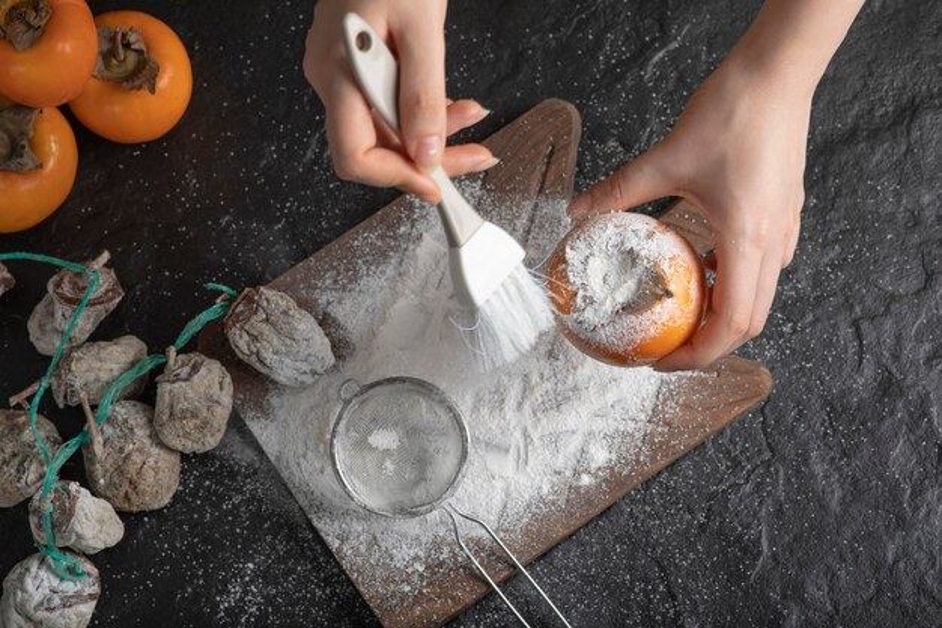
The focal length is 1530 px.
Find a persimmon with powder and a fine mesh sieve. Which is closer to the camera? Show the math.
Persimmon with powder: at (626, 288), depth ~ 69.6 cm
Fine mesh sieve: at (399, 446), depth ~ 79.0 cm
Comparison: 69.6 < 79.0
Answer: persimmon with powder
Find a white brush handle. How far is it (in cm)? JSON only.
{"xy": [385, 101], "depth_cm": 64.0}
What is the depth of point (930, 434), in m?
0.824
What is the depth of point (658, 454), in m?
0.794
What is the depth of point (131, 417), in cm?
78.3
